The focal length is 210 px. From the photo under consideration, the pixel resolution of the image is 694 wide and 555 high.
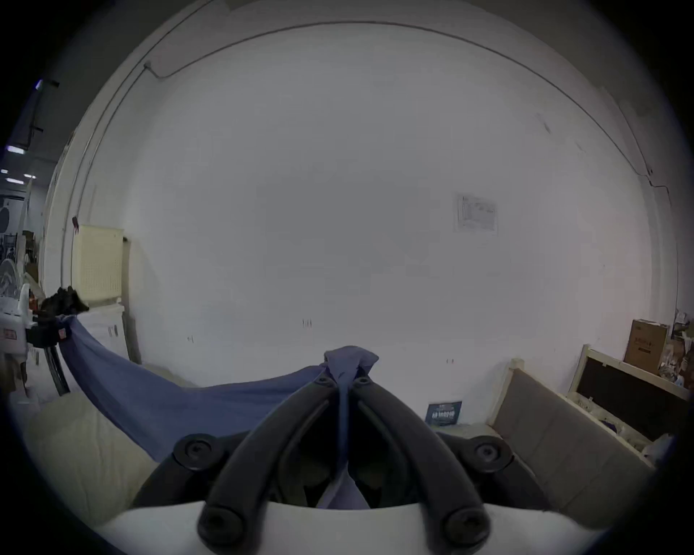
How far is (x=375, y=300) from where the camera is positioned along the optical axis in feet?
2.572

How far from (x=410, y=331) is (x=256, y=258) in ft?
2.296

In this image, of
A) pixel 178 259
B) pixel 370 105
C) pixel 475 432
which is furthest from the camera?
pixel 178 259

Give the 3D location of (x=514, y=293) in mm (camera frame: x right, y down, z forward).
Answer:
(772, 72, 743)

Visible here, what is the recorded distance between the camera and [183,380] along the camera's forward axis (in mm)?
830

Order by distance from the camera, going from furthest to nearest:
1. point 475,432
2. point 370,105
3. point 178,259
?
point 178,259 > point 370,105 > point 475,432

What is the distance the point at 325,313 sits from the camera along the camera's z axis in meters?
0.795

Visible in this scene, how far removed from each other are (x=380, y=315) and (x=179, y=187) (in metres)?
1.263

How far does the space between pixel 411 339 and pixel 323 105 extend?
3.826ft

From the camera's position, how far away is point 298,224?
2.612 feet

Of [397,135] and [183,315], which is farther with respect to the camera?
[183,315]

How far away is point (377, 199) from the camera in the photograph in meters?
0.776

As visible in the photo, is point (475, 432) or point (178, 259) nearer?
point (475, 432)

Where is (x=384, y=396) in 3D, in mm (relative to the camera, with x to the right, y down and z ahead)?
(16, 50, 76)

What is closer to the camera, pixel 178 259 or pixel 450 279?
pixel 450 279

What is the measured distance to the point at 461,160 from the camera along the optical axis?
0.747m

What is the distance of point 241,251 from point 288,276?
250 mm

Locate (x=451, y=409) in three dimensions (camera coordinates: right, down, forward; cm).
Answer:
(49.7, 62.4, 76.6)

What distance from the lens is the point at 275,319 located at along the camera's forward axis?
807 millimetres

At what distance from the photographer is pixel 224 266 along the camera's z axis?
2.689 feet

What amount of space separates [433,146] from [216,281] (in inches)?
45.87

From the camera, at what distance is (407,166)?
0.765 m

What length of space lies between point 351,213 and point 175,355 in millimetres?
1222
